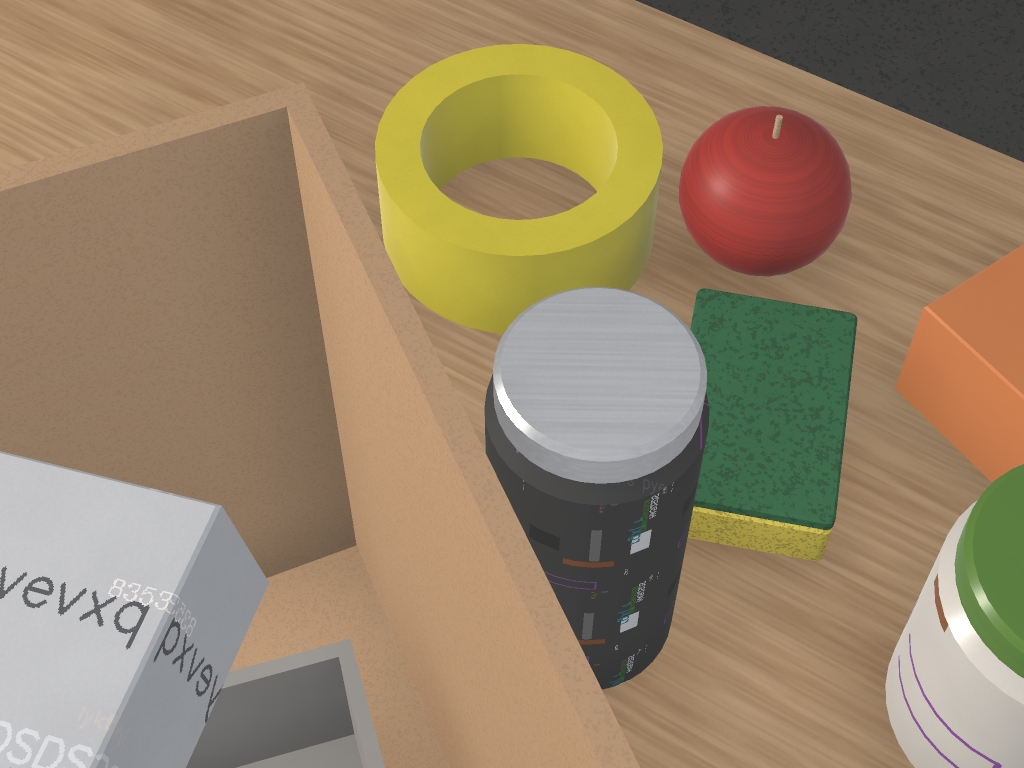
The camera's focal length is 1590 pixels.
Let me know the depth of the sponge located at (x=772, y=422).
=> Close to 22.1 inches.
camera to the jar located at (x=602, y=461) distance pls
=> I'd estimate 16.3 inches.
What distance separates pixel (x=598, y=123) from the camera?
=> I'd estimate 24.8 inches.
